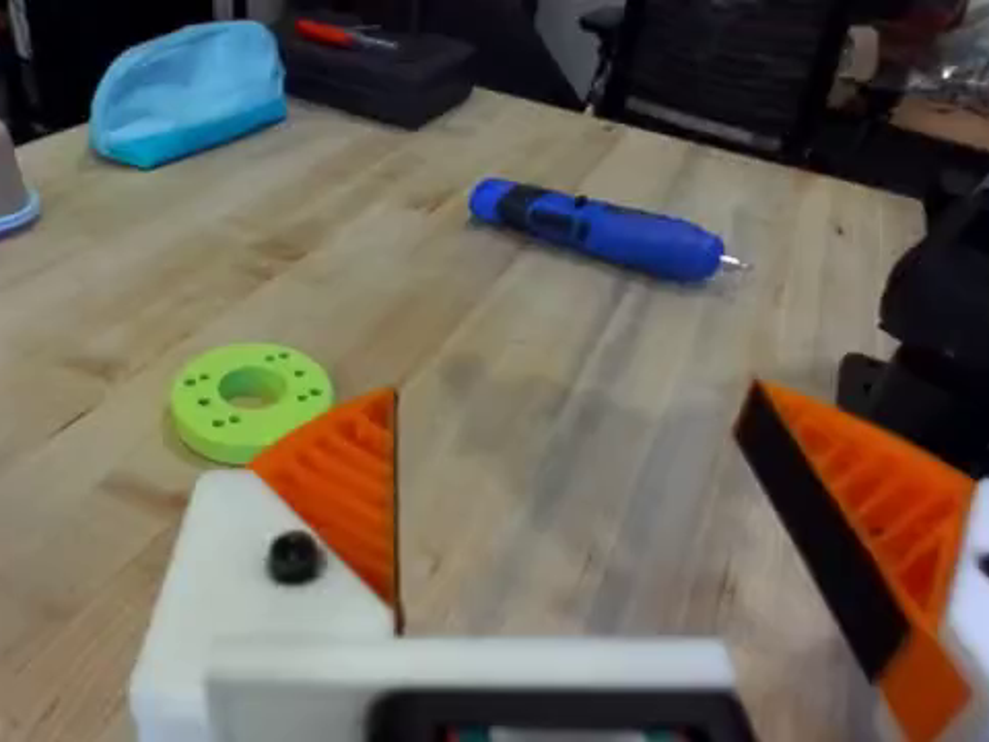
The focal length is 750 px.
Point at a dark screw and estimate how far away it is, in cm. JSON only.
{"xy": [295, 563], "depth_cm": 14.3}
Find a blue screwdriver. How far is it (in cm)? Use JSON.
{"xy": [643, 240], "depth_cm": 57.3}
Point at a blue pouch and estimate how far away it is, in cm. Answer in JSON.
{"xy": [190, 91], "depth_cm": 68.6}
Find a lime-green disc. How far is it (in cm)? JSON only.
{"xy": [250, 390], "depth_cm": 43.3}
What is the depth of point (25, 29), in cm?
247.4
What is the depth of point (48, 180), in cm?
63.3
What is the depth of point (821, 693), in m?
0.32
